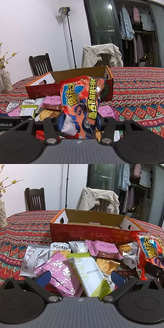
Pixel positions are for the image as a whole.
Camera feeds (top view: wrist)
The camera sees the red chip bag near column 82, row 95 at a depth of 14.5 cm.
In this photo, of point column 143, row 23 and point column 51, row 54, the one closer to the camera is point column 51, row 54.
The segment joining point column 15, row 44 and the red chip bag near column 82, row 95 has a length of 99.6 cm.
